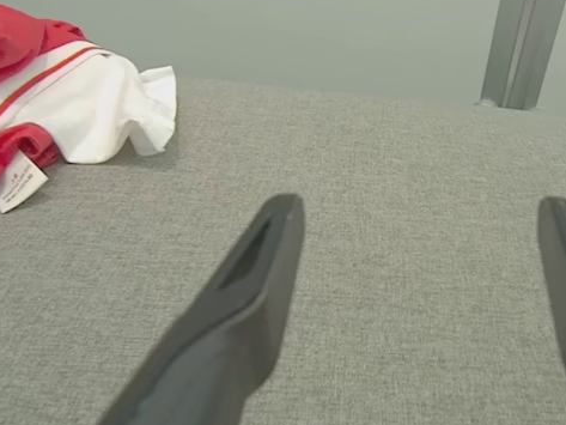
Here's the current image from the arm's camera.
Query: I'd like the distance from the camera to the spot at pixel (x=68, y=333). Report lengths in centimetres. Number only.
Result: 24.8
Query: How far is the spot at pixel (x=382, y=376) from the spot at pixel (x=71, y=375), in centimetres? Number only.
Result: 11.4
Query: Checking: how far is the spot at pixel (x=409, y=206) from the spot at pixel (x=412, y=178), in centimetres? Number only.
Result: 2.9
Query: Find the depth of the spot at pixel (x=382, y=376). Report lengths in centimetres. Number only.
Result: 22.5
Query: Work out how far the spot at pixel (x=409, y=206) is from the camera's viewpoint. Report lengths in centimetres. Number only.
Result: 30.9
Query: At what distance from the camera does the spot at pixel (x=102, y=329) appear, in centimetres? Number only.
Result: 24.9
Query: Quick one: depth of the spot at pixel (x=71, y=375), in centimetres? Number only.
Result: 23.3
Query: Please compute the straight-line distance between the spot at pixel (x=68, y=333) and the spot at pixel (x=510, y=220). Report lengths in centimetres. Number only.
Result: 21.2
